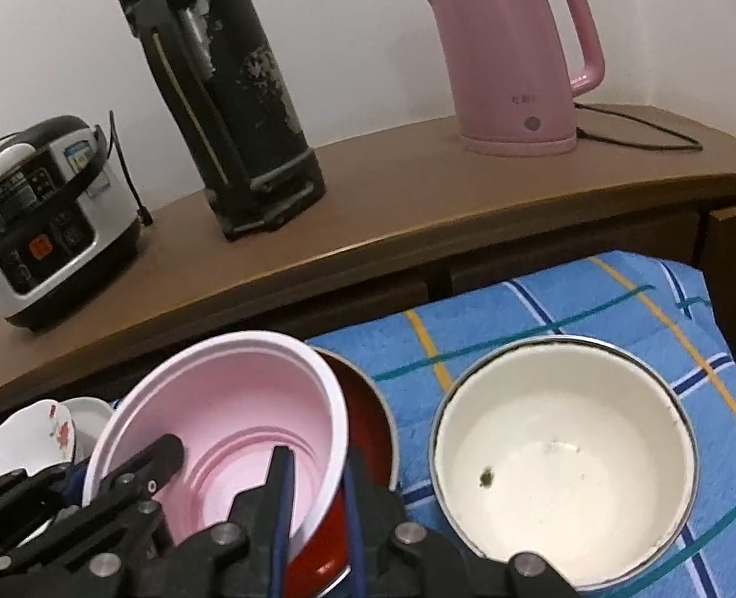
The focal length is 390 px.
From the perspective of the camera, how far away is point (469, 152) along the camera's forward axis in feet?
1.350

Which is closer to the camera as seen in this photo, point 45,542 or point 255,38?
point 45,542

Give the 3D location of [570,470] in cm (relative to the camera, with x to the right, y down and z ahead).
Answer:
(9.9, 7.5, 15.4)

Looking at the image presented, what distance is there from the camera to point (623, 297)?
0.235m

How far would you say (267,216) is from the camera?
32.7cm

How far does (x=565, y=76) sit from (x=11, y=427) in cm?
63.2

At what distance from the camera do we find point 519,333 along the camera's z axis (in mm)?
231

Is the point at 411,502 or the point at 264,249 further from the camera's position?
the point at 264,249

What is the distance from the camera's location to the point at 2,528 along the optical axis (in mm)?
77

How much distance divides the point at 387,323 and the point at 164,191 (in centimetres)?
51.9

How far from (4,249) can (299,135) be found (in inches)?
12.28

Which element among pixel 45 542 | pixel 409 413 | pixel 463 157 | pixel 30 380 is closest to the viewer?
pixel 45 542

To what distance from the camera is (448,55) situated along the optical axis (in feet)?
1.205

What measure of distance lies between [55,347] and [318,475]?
298 mm

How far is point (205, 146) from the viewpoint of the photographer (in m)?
0.281

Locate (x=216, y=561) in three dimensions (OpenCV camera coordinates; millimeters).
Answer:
(-29, 51, 60)

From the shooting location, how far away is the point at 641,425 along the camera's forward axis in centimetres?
13.2

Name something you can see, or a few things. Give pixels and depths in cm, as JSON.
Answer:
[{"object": "white bowl", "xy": [561, 472], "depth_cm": 15.5}, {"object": "blue cloth", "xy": [644, 320], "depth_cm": 21.3}, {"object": "red bowl", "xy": [363, 429], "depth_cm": 13.8}]
